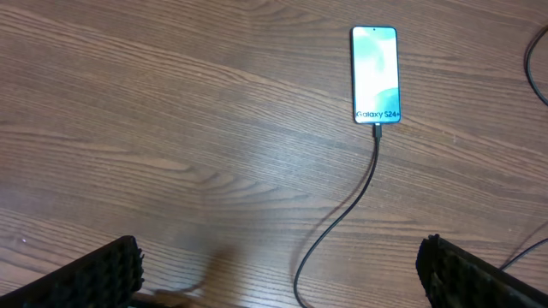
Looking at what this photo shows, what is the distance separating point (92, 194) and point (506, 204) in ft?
2.129

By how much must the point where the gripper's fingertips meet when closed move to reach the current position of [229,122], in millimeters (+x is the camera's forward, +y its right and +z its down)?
(327, -67, -82)

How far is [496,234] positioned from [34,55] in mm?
767

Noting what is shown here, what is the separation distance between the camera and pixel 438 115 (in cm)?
45.4

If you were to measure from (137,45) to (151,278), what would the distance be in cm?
34.5

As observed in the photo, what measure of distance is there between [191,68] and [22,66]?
24.0cm

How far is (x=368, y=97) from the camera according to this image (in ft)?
1.431

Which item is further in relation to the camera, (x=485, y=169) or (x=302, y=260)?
(x=485, y=169)

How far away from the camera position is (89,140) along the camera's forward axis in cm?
40.2

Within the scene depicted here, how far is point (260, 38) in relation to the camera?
1.425 ft

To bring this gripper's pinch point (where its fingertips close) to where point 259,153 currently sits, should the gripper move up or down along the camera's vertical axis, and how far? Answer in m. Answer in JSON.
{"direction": "up", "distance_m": 0.035}

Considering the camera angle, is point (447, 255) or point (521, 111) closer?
point (447, 255)

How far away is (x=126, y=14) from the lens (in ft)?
1.373

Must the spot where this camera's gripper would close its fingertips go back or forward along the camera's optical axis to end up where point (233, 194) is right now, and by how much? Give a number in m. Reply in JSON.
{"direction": "forward", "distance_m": 0.321}

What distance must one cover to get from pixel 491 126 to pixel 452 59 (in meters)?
0.130

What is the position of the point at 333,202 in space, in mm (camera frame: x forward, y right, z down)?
(429, 91, 74)

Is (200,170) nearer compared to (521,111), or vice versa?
(200,170)

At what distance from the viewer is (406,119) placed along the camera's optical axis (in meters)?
0.448

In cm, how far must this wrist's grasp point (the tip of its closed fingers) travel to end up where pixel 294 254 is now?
34.6

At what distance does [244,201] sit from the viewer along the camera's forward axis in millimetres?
417

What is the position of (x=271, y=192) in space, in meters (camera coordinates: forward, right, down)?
(0.422, -0.004, 0.057)

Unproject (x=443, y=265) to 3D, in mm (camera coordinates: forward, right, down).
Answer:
(78, 48, 32)

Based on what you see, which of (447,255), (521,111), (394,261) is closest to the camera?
(447,255)

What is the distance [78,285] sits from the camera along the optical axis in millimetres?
70

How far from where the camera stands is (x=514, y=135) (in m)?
0.464

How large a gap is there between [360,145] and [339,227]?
13.2 cm

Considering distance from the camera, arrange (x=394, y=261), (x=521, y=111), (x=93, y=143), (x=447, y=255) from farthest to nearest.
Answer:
(x=521, y=111) → (x=394, y=261) → (x=93, y=143) → (x=447, y=255)
